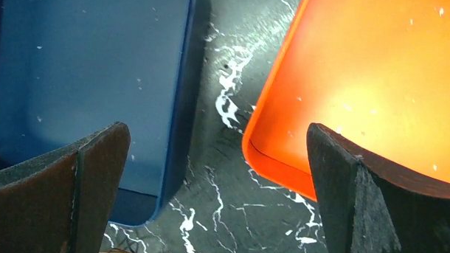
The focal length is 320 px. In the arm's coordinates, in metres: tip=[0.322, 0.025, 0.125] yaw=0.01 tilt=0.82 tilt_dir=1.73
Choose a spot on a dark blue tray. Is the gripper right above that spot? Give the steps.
Dark blue tray: at (71, 24)
Spot straight below the gripper: (242, 105)
Gap right in the picture ~ -0.146 m
Gap up in the picture ~ 0.068 m
Picture right, in the arm's axes = (cos(yaw), sin(yaw)) = (cos(0.01), sin(0.01)) = (1.000, 0.010)
Picture up, in the arm's axes = (-sin(yaw), cos(yaw)) = (-0.010, 1.000)
Move = gap right * picture right + gap up * picture up = -0.146 * (1.000, 0.010) + 0.068 * (-0.010, 1.000) = (-0.147, 0.067) m
Target = tip + move = (0.322, 0.025) + (-0.147, 0.067) = (0.175, 0.092) m
Length of the move = sqrt((-0.147)**2 + 0.067**2) = 0.162 m
Lined up (within 0.02 m)? 0.162 >= 0.02, so no
